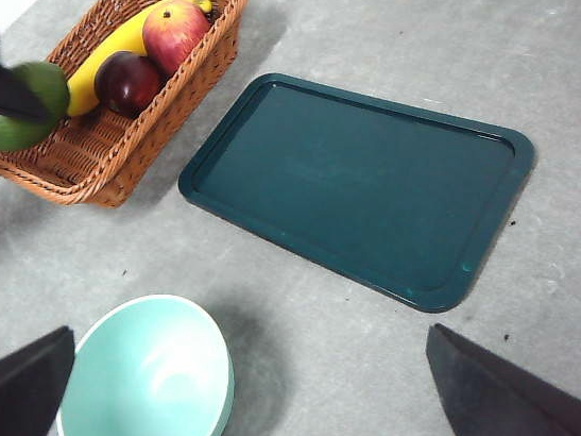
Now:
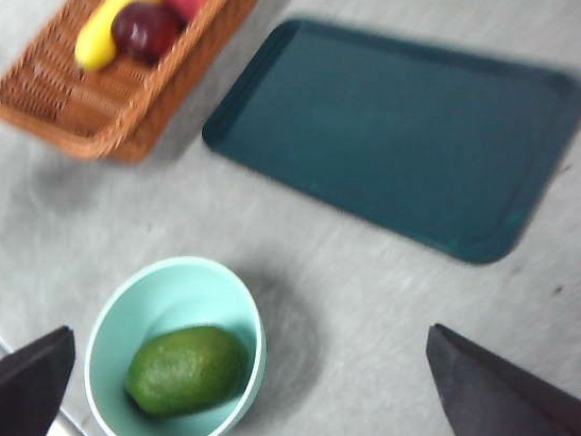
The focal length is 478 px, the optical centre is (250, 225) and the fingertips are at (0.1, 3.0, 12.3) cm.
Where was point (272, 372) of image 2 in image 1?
[239, 417]
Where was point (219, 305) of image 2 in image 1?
[190, 345]
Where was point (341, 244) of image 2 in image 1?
[307, 291]
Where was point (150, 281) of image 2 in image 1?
[124, 317]
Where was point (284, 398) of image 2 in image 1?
out of view
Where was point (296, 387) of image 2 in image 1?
[262, 433]
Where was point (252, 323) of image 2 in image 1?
[221, 366]
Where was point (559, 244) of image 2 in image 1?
[506, 293]
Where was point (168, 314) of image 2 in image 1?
[140, 353]
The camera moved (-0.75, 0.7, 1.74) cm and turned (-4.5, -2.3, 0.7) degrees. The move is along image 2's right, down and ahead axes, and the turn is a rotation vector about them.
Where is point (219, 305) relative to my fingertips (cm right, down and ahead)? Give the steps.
In image 1: (190, 345)
Lens distortion: small
Without the rotation = (190, 345) rotated by (4.5, 2.3, -0.7) degrees = (211, 306)
Disparity in x = 211 - 219 = -8 px, too small to triangulate
Estimated depth ~ 34.7 cm
Right of the camera = (x - centre x) * depth / focal length = (219 - 250) * 34.7 / 478 = -2.3 cm
Down from the camera = (y - centre y) * depth / focal length = (305 - 225) * 34.7 / 478 = 5.8 cm
Offset = (right, down, depth) - fingertips = (-2.3, 5.8, 34.7) - (0.1, 3.0, 12.3) = (-2.4, 2.8, 22.4) cm
Would the fingertips close on that exact spot? no
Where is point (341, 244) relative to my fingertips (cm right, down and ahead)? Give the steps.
In image 1: (307, 291)
Lens distortion: small
Without the rotation = (307, 291) rotated by (4.5, 2.3, -0.7) degrees = (327, 253)
Disparity in x = 327 - 341 = -14 px
Pixels from centre = 327 - 250 = 77 px
Depth = (focal length * move right - pixels from centre * move ahead) / disparity = (478 * (-0.75) - 77 * 1.74) / (-14) = (-358.5 - 133.98) / (-14) = -492.48 / (-14) = 35.2 cm
Right of the camera = (x - centre x) * depth / focal length = (341 - 250) * 35.2 / 478 = 6.7 cm
Down from the camera = (y - centre y) * depth / focal length = (244 - 225) * 35.2 / 478 = 1.4 cm
Offset = (right, down, depth) - fingertips = (6.7, 1.4, 35.2) - (0.1, 3.0, 12.3) = (6.6, -1.6, 22.9) cm
Would the fingertips close on that exact spot? no
